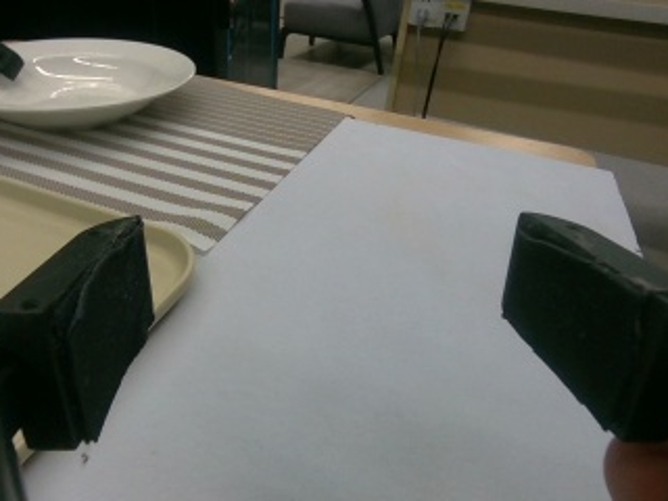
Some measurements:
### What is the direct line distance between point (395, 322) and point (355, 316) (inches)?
0.7 inches.

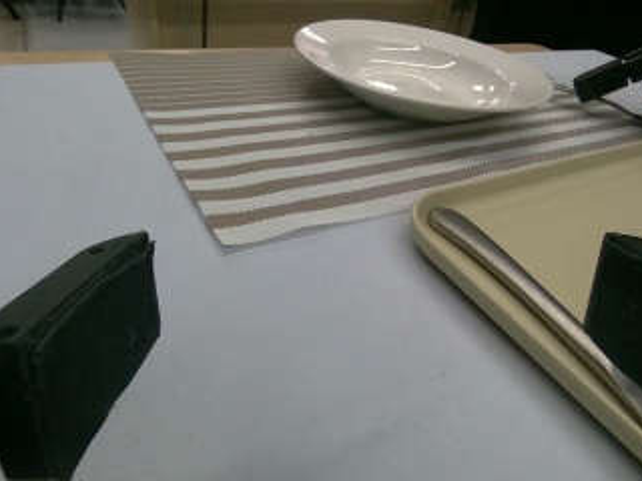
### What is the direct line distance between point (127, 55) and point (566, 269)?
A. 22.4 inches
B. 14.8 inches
B

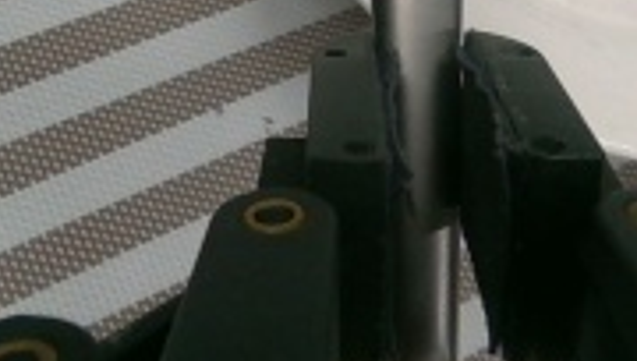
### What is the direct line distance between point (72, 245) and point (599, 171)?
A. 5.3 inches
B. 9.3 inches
A

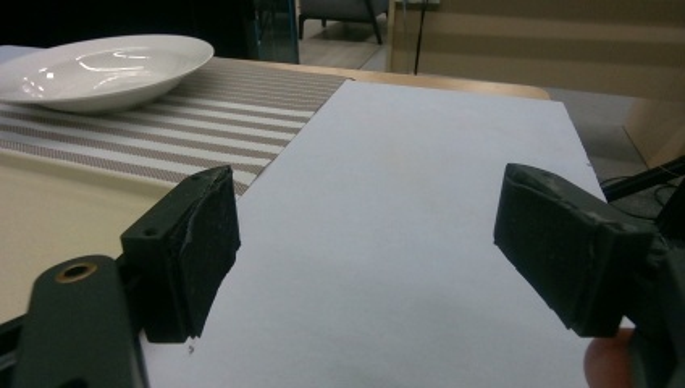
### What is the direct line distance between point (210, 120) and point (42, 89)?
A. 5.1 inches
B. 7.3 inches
B

